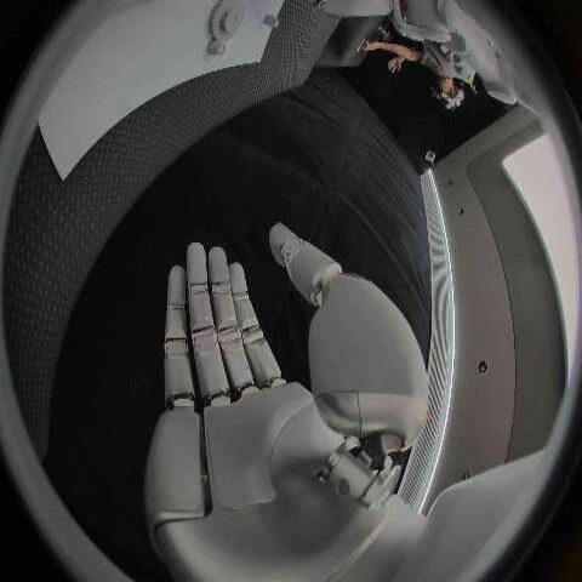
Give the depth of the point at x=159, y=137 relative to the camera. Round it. Approximately 16 cm.
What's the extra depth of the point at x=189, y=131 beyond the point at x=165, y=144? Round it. Approximately 3 cm.
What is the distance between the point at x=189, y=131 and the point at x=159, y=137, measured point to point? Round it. Approximately 7 cm.
